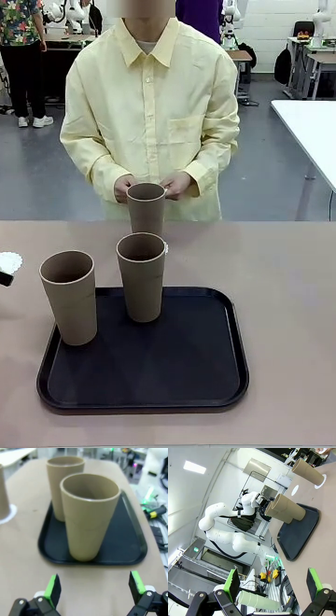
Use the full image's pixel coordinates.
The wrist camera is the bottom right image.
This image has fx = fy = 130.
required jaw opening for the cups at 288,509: 0.074 metres
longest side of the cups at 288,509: 0.171 metres
